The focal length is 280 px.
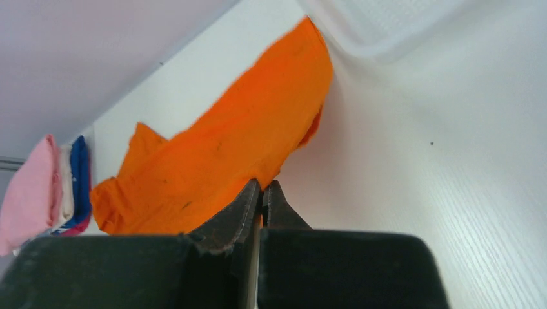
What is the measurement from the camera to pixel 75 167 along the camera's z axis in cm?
67.7

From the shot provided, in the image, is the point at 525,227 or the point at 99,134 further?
the point at 99,134

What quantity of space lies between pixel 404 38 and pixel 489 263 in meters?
0.250

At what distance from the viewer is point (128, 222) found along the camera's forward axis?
579mm

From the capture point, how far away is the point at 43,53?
21.51 inches

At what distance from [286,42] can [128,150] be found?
42.5cm

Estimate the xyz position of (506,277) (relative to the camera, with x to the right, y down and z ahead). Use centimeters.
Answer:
(24.0, 12.7, 27.8)

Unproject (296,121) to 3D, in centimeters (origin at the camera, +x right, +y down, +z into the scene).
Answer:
(4.0, -4.9, 42.9)

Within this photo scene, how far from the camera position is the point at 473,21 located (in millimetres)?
337

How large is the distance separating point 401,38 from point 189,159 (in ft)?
1.306

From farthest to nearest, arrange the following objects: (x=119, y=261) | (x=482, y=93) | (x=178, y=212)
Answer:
(x=178, y=212) > (x=482, y=93) > (x=119, y=261)

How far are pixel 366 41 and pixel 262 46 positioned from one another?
0.185 meters

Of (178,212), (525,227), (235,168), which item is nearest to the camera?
(525,227)

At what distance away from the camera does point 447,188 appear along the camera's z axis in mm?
317

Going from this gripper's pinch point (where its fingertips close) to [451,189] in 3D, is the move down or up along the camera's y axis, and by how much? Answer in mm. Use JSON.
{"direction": "down", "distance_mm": 24}

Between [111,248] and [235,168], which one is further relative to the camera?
[235,168]

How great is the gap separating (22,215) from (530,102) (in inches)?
36.21

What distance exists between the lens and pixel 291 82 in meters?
0.447

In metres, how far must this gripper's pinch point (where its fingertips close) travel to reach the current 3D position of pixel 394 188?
0.256

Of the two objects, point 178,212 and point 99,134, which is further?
point 99,134

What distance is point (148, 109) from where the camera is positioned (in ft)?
2.082

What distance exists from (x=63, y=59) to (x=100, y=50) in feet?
0.254

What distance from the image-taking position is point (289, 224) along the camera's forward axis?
8.5cm

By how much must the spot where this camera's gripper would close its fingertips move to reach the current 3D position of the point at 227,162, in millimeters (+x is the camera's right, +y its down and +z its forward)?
(-69, -1, 333)

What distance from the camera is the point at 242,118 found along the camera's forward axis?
0.482m

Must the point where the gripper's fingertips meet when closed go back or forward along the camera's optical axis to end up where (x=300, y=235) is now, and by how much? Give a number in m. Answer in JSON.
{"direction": "back", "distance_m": 0.115}

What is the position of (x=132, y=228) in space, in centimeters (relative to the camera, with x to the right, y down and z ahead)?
(-28.5, 15.6, 56.8)
